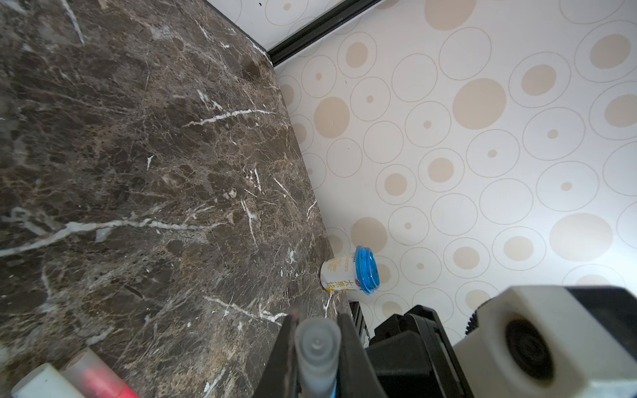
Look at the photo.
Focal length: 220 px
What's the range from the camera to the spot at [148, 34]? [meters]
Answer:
0.262 m
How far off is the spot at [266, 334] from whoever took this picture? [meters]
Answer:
0.302 m
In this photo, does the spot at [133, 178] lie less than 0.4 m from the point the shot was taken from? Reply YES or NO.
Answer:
YES
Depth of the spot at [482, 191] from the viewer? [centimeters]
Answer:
54.5 cm
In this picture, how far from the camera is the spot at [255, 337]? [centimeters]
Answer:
28.2 cm
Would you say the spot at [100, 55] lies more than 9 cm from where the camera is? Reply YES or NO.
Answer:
YES
